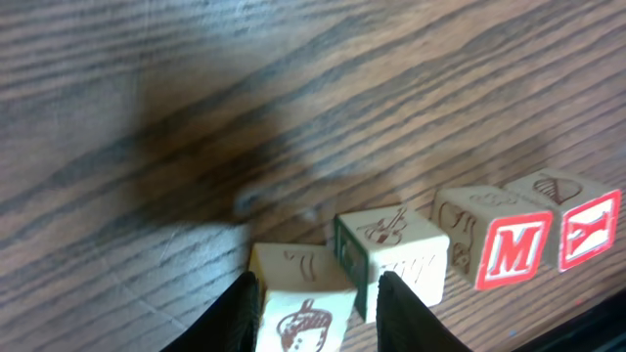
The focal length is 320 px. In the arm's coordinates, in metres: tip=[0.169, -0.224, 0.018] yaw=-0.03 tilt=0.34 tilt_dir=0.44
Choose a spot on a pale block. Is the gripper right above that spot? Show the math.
Pale block: at (496, 225)
Where the gripper would land: (310, 287)
Error right in the image ≈ 0.068 m
Error up in the image ≈ 0.012 m
Image right, in the arm's axes = (cos(yaw), sin(yaw)) = (cos(-0.03), sin(-0.03)) = (1.000, -0.030)
Image up, in the arm's axes = (-sin(yaw), cos(yaw)) = (0.030, 1.000)
Move = error right × image right + error up × image up = 0.068 × (1.000, -0.030) + 0.012 × (0.030, 1.000) = (0.068, 0.010) m
New position = tip + move = (0.169, -0.224) + (0.068, 0.010) = (0.237, -0.214) m
Length of the move = √(0.068² + 0.010²) = 0.069 m
Lined up (within 0.02 m)? 0.069 ≥ 0.02, so no
